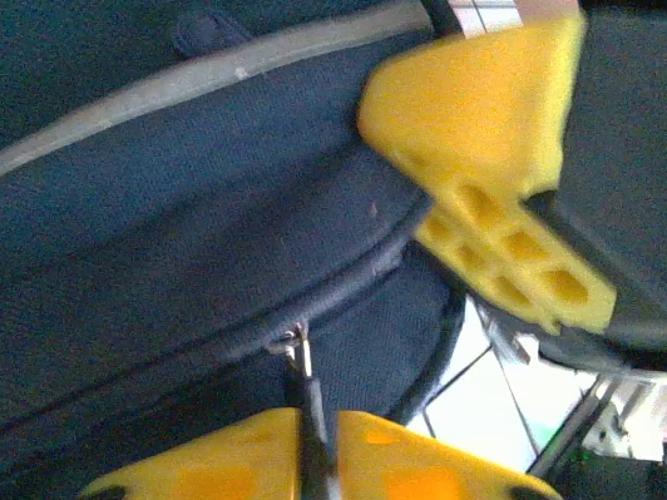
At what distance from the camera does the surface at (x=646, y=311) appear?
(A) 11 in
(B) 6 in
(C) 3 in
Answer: C
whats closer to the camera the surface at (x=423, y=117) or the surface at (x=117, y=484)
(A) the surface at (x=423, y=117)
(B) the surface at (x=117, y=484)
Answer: B
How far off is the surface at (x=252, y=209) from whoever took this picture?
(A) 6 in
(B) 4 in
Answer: B
